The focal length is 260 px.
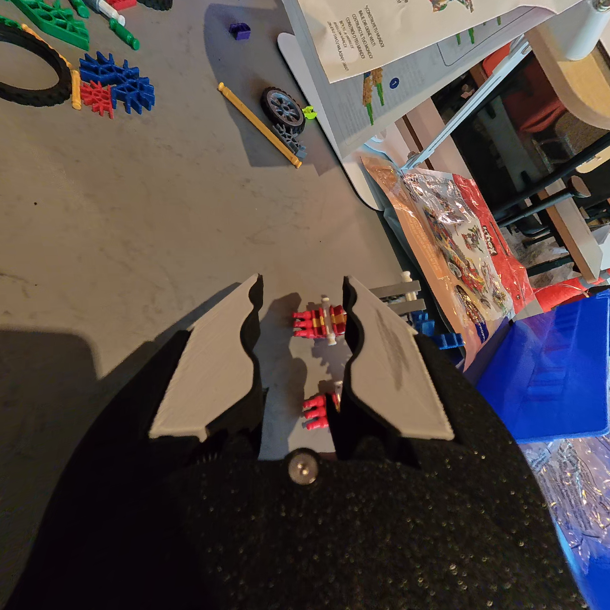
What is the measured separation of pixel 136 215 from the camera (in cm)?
14.7

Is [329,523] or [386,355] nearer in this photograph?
[329,523]

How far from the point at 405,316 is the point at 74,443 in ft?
0.545

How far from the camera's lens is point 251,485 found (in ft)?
0.160

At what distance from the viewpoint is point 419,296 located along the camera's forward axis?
277mm

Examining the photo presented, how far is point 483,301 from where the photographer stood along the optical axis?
0.323 m

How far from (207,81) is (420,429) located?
27.7 cm

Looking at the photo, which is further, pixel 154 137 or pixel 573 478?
pixel 573 478

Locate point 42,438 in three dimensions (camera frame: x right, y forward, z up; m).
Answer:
(-0.104, 0.102, -0.053)

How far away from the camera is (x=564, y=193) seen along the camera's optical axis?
41.51 inches

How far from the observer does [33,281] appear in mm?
114

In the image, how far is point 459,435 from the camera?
62 millimetres

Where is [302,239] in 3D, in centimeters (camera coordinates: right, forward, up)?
(-0.2, 21.1, 5.4)

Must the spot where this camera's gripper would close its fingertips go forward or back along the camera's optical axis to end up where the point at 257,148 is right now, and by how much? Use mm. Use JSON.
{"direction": "forward", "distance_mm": 62}

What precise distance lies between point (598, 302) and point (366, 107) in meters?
0.350

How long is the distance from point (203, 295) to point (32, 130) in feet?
0.386

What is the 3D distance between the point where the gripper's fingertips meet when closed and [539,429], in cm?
18.8

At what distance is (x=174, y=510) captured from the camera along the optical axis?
0.045 m

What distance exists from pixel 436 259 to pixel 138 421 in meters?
0.285

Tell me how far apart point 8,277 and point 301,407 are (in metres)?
0.157

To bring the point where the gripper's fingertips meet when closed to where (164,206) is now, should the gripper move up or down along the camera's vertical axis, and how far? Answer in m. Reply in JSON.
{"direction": "up", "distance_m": 0.046}

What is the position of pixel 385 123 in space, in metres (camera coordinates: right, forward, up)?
(0.063, 0.200, 0.142)

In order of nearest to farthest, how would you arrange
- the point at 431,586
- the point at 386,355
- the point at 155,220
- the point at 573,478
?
the point at 431,586, the point at 386,355, the point at 155,220, the point at 573,478

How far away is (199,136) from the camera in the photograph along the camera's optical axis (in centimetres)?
18.6

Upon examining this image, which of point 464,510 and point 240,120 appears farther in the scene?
point 240,120

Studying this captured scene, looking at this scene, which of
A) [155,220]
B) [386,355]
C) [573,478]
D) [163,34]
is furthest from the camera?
[573,478]

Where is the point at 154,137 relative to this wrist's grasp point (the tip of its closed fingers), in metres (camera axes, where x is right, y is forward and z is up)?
(-0.099, 0.015, 0.095)
